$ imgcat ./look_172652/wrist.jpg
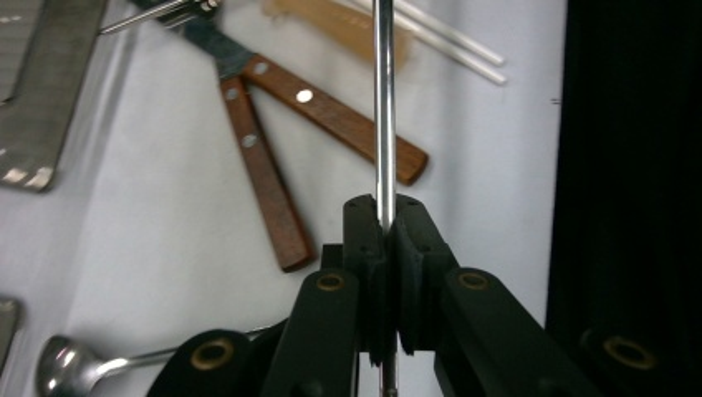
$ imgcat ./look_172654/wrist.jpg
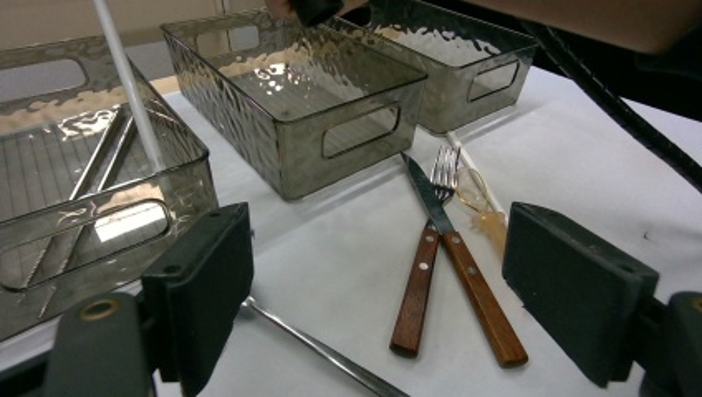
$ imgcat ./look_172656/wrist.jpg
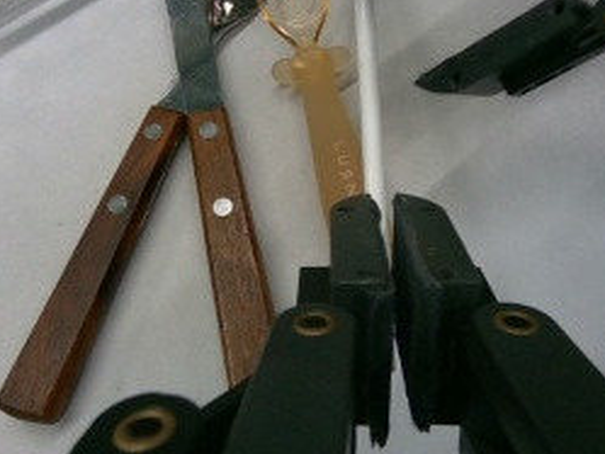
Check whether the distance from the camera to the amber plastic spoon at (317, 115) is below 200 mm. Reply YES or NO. YES
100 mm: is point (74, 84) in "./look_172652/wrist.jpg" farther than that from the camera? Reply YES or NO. YES
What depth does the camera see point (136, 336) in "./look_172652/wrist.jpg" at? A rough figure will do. 165 mm
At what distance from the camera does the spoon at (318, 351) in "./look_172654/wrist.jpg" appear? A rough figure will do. 203 mm
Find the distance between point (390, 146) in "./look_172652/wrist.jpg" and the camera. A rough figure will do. 95 mm
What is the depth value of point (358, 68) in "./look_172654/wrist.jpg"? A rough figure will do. 389 mm
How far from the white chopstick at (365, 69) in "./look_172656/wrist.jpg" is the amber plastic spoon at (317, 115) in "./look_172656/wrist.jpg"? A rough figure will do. 27 mm
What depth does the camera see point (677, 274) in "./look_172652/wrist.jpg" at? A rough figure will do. 170 mm
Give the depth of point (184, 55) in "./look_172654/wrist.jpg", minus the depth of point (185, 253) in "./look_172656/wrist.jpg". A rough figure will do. 196 mm
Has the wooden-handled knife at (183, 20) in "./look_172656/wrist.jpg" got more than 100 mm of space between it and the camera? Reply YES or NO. YES
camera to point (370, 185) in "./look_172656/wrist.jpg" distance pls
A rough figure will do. 154 mm
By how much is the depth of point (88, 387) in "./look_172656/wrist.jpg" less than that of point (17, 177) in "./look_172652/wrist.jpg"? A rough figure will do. 24 mm
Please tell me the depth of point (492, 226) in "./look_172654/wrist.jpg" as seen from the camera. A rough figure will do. 275 mm
